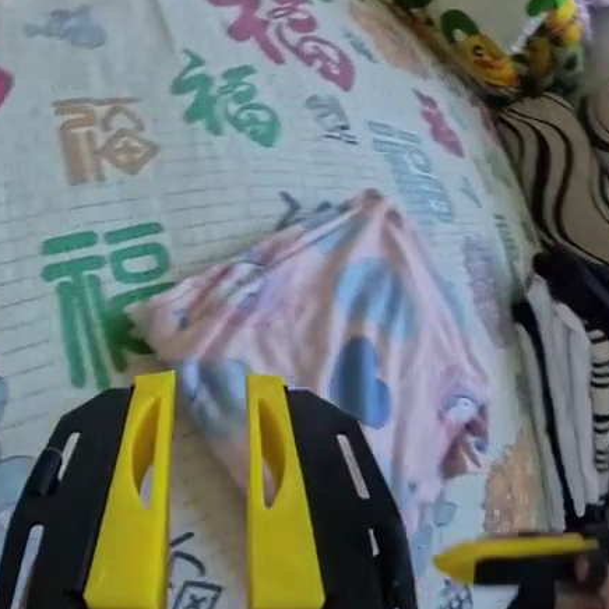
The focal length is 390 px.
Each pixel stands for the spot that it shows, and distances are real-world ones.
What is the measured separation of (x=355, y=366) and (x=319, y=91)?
14.49 inches

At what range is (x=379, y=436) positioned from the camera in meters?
0.291

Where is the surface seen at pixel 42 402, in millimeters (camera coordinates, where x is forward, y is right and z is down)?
(201, -162, 58)

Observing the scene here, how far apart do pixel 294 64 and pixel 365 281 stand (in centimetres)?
32.9

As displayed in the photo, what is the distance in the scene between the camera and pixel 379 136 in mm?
536

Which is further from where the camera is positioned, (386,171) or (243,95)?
(386,171)

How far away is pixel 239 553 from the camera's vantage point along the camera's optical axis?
0.251 m

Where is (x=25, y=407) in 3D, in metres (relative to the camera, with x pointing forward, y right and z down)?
(0.193, -0.171, 0.060)

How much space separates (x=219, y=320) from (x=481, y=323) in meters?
0.459

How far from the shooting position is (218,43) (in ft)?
1.312

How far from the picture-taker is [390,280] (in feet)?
1.116

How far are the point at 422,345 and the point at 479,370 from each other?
0.282 feet

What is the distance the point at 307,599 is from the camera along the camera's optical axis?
5.7 cm

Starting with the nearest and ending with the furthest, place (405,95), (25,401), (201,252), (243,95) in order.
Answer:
(25,401), (201,252), (243,95), (405,95)

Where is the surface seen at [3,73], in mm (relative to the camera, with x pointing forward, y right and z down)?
(241, -239, -216)

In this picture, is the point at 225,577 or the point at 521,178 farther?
the point at 521,178

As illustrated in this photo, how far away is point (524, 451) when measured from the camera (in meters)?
0.614

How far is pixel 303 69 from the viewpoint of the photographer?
479 millimetres

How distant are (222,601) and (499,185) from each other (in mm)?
951

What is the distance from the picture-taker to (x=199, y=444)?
0.259m

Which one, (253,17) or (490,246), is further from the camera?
(490,246)

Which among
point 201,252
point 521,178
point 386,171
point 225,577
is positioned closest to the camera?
point 225,577

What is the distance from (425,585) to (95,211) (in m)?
0.503
